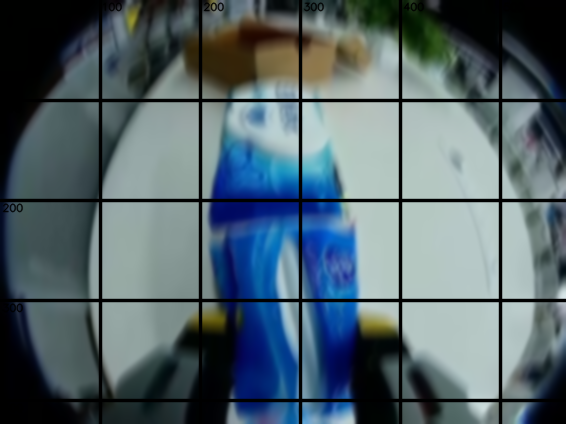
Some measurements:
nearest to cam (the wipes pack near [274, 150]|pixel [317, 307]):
pixel [317, 307]
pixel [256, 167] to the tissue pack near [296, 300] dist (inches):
3
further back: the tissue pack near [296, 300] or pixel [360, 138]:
pixel [360, 138]
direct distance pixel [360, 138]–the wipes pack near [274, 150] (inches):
6
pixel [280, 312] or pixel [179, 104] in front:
pixel [280, 312]
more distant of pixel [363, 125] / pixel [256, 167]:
pixel [363, 125]
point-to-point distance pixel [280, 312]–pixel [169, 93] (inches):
16
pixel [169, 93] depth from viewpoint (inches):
9
